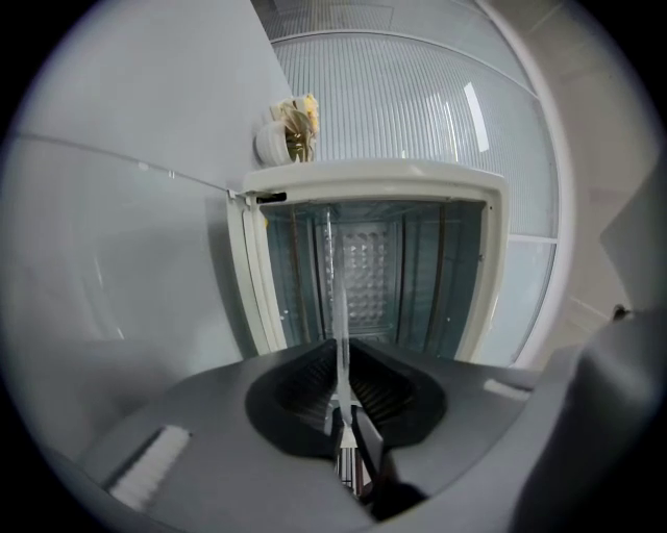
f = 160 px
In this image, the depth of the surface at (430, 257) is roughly 21 centimetres.
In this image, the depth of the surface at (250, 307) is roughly 11 centimetres.
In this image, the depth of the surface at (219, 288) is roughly 11 centimetres.
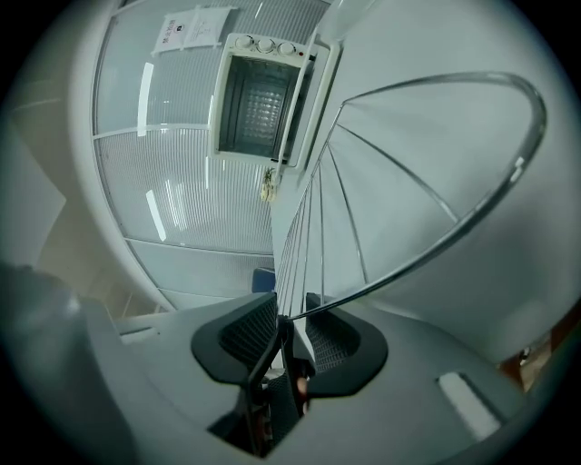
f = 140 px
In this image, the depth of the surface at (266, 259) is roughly 144 centimetres.
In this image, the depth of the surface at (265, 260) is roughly 145 centimetres.
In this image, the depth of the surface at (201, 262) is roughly 134 centimetres.
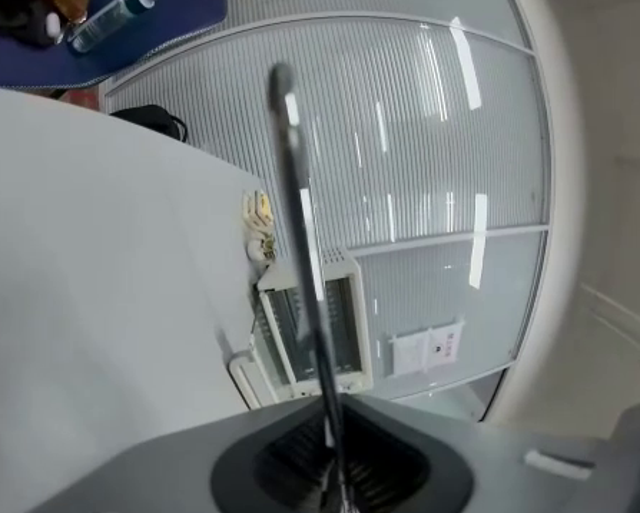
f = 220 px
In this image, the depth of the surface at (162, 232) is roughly 23 centimetres.
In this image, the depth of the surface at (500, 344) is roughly 118 centimetres.
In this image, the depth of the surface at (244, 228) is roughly 55 centimetres.
